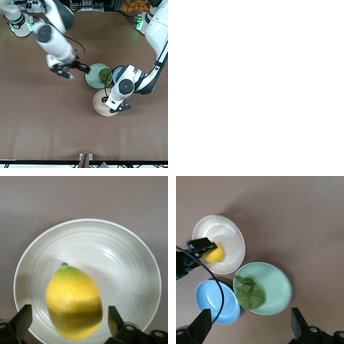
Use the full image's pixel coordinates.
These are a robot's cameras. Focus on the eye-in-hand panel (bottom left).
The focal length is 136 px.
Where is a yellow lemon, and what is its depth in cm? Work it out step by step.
Location: (74, 302)
Edge pixels: (47, 307), (99, 294)
Size in the image = sqrt((99 - 47)^2 + (307 - 294)^2) = 54 px
Actual size ≈ 6.3 cm
Depth = focal length * actual size / size in the image = 136 * 6.3 / 54 = 15.9 cm
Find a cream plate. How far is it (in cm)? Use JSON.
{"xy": [119, 267], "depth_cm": 19.0}
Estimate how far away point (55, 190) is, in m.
0.18
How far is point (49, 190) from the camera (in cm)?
17.7
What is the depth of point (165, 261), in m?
0.20
